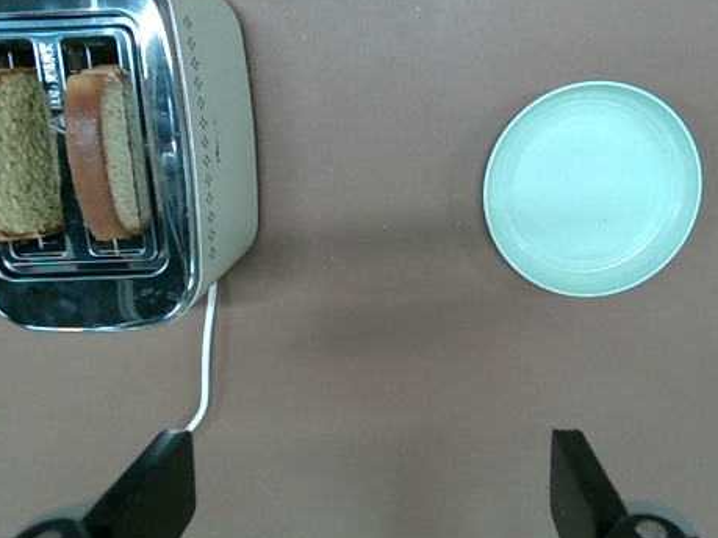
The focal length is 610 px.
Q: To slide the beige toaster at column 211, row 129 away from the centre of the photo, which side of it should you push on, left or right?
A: right
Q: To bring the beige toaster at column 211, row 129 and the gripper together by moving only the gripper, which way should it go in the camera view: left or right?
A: left
